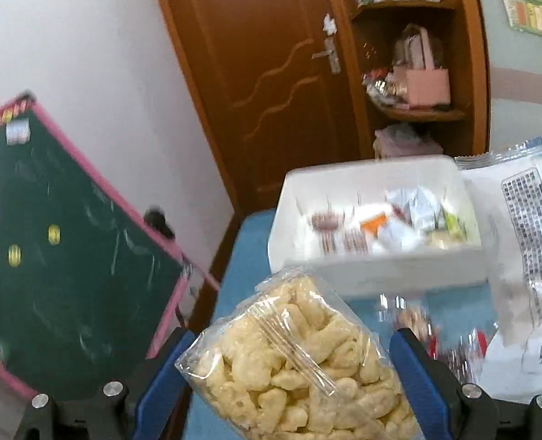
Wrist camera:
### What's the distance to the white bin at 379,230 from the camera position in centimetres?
around 43 centimetres

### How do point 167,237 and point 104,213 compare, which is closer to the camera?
point 104,213

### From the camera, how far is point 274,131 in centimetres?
around 157 centimetres

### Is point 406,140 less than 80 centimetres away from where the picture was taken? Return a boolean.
false

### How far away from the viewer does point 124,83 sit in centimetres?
around 95 centimetres

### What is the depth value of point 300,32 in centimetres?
around 122 centimetres

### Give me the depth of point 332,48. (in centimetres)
around 124 centimetres

